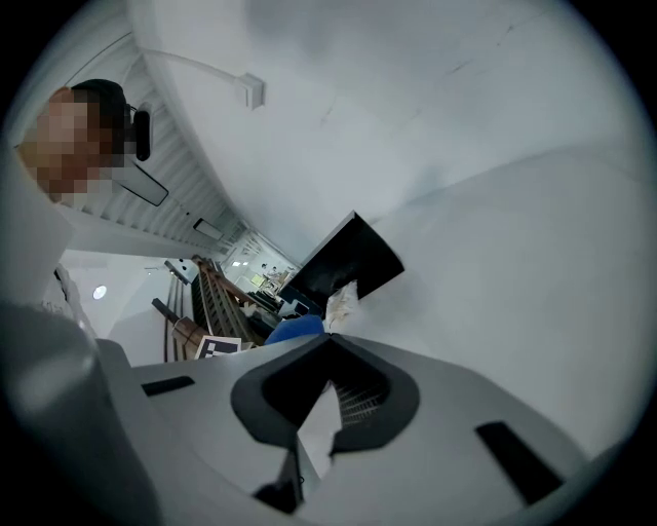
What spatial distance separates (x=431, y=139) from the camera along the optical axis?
0.701 feet

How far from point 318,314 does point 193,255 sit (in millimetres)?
3633

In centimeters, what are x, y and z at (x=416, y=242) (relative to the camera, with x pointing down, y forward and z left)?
(-2.8, 26.1, -16.1)

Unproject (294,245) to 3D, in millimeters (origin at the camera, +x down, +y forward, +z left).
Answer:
(-160, 1831, 407)

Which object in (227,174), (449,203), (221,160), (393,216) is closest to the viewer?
(449,203)

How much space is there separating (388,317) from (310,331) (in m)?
0.111

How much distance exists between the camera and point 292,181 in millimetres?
648

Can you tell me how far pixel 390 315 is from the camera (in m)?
0.205

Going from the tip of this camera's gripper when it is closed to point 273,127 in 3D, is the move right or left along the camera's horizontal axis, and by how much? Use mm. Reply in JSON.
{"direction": "left", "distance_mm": 174}

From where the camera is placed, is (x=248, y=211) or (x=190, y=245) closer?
(x=248, y=211)

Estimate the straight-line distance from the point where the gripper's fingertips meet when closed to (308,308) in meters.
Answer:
0.257

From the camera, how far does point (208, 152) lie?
920 mm

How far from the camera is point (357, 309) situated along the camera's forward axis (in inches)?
10.43

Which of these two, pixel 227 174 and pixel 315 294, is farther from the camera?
pixel 227 174

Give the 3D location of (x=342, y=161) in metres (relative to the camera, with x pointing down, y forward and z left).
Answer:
(-0.275, 0.400, -0.041)

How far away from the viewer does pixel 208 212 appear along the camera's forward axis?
2420mm

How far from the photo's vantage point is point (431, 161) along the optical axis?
0.252m

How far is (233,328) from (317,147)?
2060 mm

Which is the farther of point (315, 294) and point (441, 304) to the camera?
point (315, 294)

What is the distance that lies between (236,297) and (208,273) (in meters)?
0.697

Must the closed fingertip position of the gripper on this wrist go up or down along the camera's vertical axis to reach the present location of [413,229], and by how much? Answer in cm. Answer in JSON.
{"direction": "up", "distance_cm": 11.2}

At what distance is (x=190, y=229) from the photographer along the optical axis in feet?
7.313

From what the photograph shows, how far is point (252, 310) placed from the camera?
2471 mm

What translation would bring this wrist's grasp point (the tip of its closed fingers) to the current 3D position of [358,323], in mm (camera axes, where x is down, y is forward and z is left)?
(57, 143, -59)

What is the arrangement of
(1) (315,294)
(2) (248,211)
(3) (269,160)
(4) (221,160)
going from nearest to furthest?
1. (1) (315,294)
2. (3) (269,160)
3. (4) (221,160)
4. (2) (248,211)

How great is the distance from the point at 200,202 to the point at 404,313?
9.908ft

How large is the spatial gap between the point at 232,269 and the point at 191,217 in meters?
2.014
